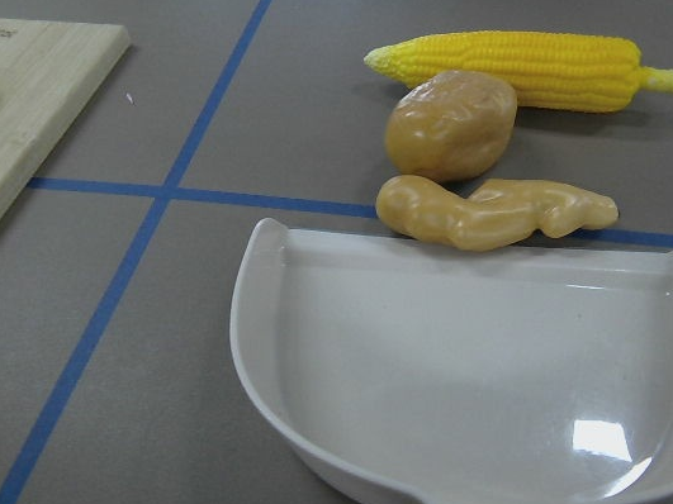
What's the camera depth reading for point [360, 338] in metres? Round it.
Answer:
0.30 m.
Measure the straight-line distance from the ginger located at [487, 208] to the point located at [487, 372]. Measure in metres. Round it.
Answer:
0.09 m.
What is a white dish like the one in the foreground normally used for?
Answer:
It is normally used for holding or serving food.
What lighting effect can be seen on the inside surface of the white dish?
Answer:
A bright, glossy reflection.
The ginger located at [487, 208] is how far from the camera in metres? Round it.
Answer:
0.31 m.
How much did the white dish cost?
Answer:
Can't tell from the photo.
